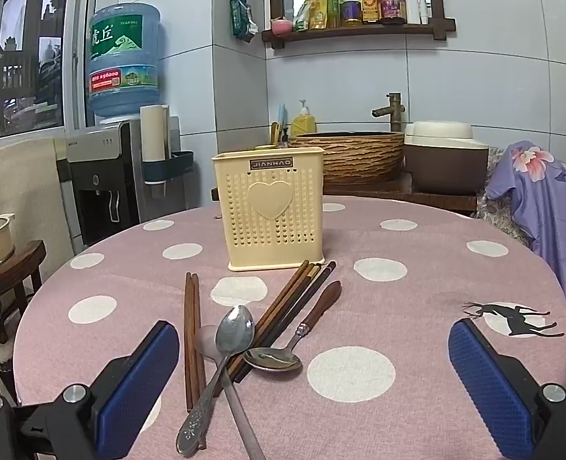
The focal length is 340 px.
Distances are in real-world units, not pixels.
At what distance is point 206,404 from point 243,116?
1.13m

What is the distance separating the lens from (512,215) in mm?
697

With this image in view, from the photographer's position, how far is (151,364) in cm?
9.0

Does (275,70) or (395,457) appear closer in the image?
(395,457)

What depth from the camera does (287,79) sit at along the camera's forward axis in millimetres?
1307

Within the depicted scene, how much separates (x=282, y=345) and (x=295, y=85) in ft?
4.03

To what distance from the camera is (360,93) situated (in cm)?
121.6

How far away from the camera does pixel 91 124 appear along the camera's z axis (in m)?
1.11

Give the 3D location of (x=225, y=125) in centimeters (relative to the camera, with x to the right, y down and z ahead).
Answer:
(-20.2, -35.8, 110.6)

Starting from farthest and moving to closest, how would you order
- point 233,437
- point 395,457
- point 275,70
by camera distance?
1. point 275,70
2. point 233,437
3. point 395,457

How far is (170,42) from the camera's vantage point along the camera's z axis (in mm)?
1018

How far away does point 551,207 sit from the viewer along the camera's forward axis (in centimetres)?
62.2

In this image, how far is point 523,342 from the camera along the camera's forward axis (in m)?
0.24

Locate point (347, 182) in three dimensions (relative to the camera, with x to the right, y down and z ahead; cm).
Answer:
(18.3, -13.6, 94.4)

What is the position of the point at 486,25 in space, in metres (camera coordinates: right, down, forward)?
(0.756, -0.786, 0.925)

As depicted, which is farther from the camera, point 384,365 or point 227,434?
point 384,365

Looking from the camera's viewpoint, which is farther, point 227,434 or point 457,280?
point 457,280

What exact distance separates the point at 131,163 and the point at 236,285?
0.70m

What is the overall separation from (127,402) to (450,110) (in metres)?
1.33

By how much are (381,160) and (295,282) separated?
0.64m

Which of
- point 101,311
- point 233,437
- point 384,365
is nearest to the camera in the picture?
point 233,437

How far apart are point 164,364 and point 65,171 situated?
119.2cm

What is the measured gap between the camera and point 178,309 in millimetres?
365
